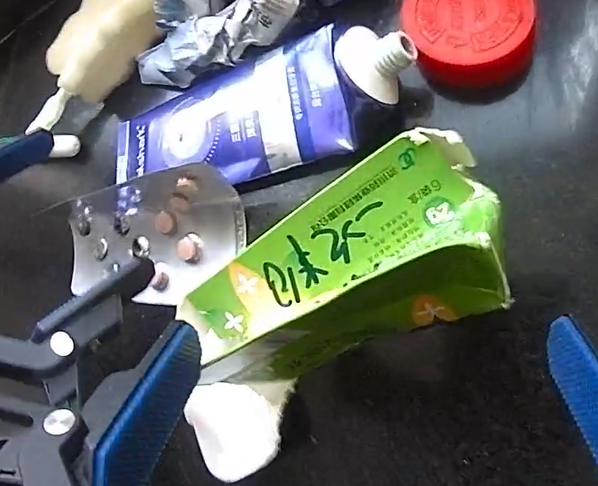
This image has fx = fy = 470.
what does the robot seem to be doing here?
picking up or sorting trash
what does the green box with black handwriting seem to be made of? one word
cardboard
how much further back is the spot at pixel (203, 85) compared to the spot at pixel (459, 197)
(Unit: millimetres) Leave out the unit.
65
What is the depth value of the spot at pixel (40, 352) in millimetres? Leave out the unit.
136
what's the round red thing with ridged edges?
a screw-on lid
